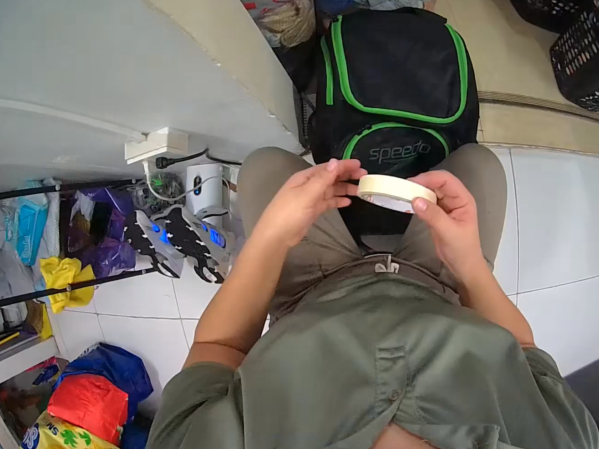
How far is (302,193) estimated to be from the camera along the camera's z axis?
0.966 ft

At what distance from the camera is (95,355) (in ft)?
3.150

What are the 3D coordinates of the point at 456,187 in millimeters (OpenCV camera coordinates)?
(156, -40, 247)

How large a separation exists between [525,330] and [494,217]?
194 millimetres

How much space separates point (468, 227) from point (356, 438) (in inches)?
8.76

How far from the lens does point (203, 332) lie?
33.5 cm

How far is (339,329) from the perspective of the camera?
9.49 inches

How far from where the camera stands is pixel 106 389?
0.740m

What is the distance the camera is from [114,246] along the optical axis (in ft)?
2.439

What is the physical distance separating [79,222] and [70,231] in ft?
0.247

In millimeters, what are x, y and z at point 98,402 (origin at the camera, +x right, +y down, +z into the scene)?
(-771, 628, 679)

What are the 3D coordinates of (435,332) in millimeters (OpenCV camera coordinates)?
(123, 96, 218)

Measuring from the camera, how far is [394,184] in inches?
10.37

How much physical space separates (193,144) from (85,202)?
44.5 centimetres

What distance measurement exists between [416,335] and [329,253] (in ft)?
0.798

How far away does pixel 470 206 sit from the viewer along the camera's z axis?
24.9 centimetres

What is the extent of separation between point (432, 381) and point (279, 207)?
0.226 meters

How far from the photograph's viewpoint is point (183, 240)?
2.076 feet
